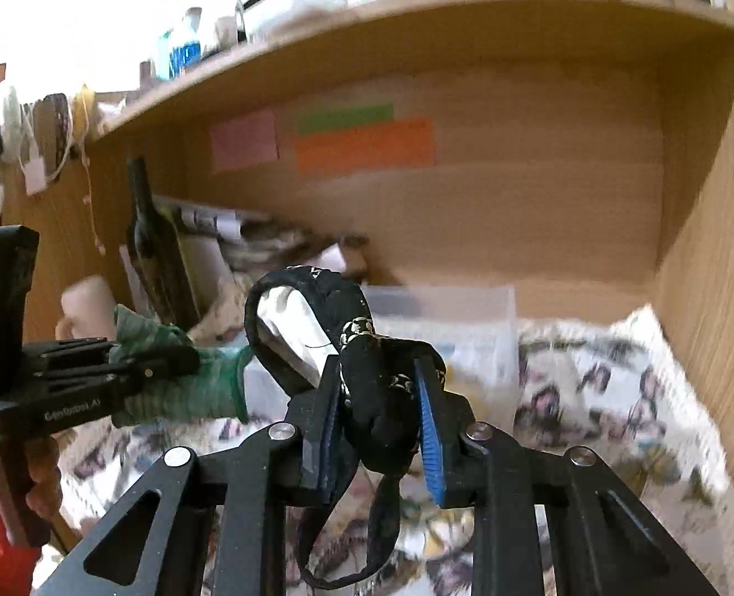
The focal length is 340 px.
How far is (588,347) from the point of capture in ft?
1.03

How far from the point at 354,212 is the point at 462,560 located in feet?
1.44

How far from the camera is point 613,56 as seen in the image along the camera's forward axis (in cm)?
23.8

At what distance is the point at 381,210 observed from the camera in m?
0.47

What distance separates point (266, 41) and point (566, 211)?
388 mm

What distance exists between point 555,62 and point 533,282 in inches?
11.72

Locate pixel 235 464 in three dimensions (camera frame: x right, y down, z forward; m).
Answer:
(-0.029, 0.037, 0.065)

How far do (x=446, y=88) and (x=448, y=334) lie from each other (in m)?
0.31

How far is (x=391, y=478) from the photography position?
98 millimetres

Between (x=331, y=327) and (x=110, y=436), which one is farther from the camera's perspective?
(x=110, y=436)

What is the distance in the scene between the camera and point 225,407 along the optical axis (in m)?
0.19

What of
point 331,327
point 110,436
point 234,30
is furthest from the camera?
point 110,436

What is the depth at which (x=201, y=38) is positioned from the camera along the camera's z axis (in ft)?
0.84

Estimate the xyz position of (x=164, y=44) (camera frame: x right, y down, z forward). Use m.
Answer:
(-0.309, -0.373, 0.338)

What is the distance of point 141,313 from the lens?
1.569ft

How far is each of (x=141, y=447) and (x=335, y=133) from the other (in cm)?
45.7

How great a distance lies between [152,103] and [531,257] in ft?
1.64

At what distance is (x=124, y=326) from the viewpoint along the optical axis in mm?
184

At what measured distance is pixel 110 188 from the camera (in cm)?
41.0

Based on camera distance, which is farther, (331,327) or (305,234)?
(305,234)

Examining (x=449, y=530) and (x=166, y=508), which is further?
(x=449, y=530)

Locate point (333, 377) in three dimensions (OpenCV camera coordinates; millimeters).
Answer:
(-10, 24, 102)

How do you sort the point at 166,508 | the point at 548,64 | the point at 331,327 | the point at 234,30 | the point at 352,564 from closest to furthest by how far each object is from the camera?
the point at 166,508 < the point at 331,327 < the point at 352,564 < the point at 234,30 < the point at 548,64
